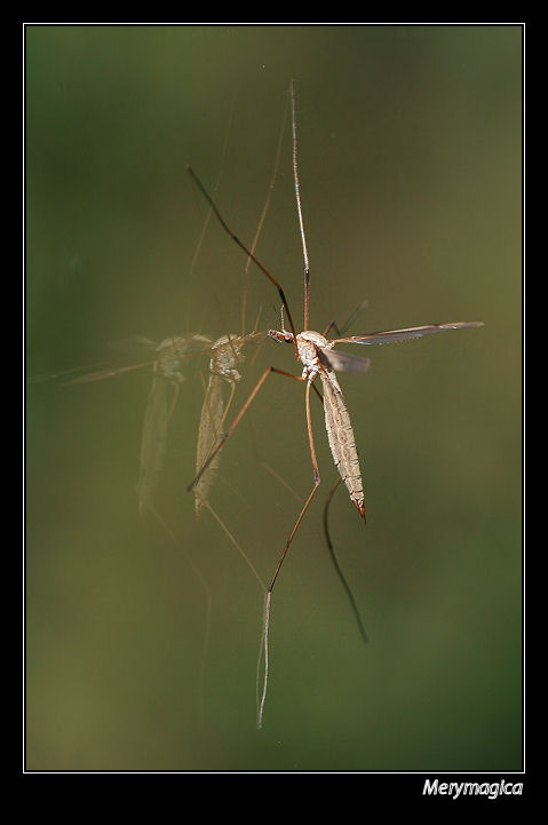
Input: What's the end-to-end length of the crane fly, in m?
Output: 0.070 m.
